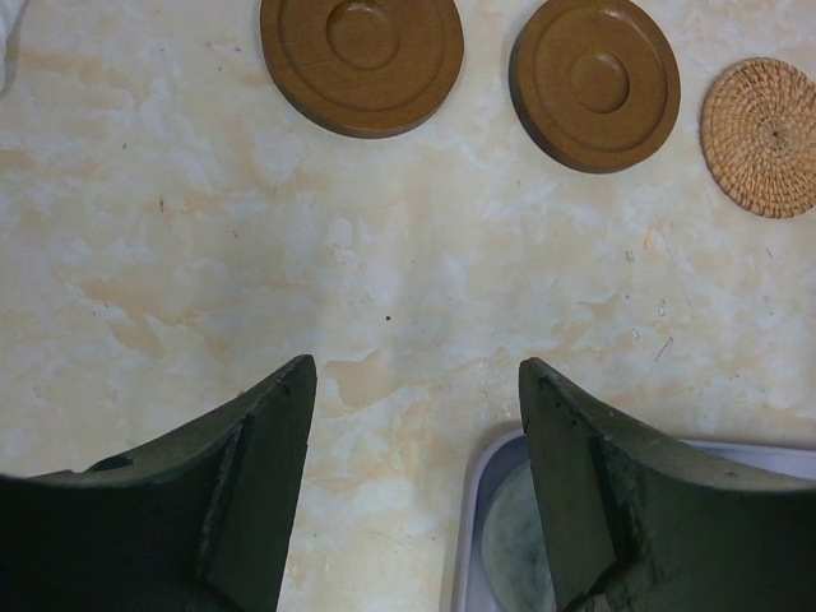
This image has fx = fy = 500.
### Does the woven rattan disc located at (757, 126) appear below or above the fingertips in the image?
above

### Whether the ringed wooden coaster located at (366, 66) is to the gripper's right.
nope

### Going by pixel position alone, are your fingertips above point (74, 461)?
yep

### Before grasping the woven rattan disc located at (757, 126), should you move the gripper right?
yep

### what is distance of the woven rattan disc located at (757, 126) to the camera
32.2 cm

